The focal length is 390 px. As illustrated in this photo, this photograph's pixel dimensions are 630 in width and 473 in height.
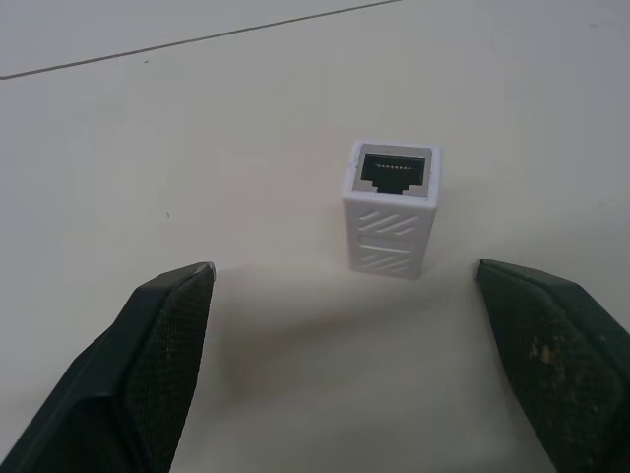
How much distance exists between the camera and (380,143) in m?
0.095

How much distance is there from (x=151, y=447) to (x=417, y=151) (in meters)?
0.081

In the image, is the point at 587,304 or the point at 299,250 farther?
the point at 299,250

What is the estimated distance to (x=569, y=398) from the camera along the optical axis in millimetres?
64

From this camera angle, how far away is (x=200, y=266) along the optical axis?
91 millimetres

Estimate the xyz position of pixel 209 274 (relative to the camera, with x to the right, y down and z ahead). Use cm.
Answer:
(-2.6, 0.9, 9.4)

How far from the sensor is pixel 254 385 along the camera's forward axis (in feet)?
0.315

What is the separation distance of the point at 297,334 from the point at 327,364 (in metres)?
0.011

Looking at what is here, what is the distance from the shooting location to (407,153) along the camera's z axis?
0.303 feet

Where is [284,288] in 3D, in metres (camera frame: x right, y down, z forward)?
(-0.008, 0.014, 0.110)

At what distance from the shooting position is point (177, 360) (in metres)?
0.073

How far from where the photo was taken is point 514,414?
0.295ft

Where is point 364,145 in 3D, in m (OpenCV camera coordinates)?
(0.012, -0.023, 0.095)

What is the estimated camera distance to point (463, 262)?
0.112m

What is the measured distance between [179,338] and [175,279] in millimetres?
13

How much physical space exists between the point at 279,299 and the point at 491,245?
2.50 inches

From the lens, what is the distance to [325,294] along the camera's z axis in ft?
0.361

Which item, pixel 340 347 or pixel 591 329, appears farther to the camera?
pixel 340 347

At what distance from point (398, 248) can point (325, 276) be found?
0.080ft

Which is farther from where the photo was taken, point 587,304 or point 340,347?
point 340,347
